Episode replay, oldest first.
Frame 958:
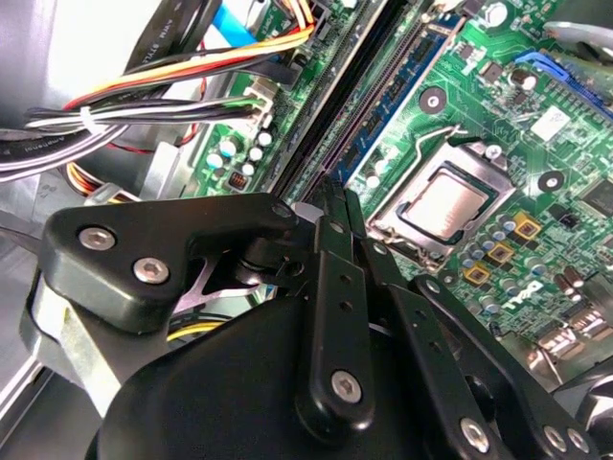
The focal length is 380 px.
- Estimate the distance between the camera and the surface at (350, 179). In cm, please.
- 18.7 cm
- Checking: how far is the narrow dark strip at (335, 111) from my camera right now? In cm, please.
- 17.1 cm
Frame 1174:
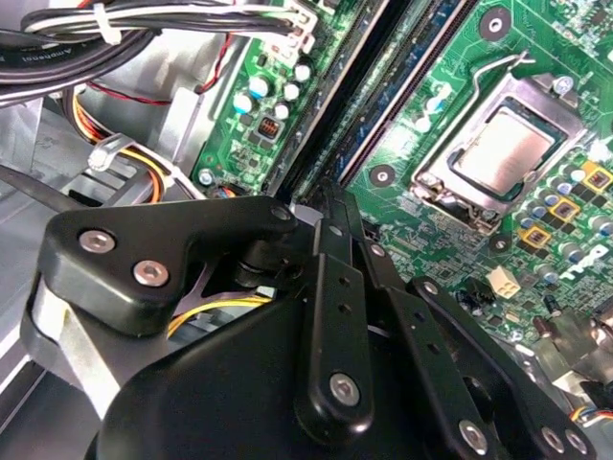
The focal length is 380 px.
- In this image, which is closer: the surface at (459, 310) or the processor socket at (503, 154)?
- the surface at (459, 310)
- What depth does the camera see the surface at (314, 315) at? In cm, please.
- 8.0 cm
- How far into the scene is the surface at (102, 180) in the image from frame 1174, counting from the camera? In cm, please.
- 19.5 cm
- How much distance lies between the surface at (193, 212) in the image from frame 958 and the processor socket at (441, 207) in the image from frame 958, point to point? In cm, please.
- 13.5 cm
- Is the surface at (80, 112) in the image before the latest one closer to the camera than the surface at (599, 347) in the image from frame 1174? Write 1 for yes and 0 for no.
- 1
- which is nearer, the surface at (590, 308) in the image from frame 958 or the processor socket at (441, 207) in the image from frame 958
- the processor socket at (441, 207) in the image from frame 958
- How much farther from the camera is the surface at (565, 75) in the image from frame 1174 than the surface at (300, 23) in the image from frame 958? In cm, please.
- 2.5 cm
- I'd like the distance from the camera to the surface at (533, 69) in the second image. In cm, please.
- 15.2 cm
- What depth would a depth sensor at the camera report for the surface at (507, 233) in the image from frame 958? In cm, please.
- 19.9 cm
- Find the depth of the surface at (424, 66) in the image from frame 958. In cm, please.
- 15.9 cm
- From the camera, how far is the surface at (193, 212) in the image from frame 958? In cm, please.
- 9.8 cm
